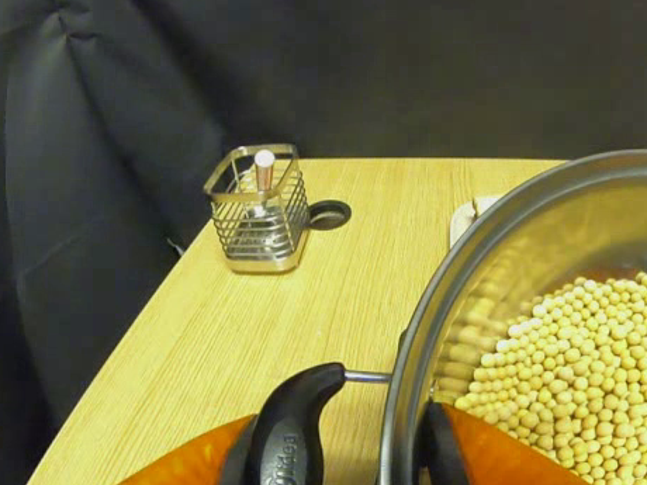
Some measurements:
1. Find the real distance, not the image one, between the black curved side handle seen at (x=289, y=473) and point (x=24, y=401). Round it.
72 cm or so.
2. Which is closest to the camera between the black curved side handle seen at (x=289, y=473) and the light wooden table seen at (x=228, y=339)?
It's the black curved side handle.
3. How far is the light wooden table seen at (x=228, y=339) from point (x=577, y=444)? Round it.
28 cm
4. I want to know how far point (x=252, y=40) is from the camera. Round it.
Estimated at 55 cm.
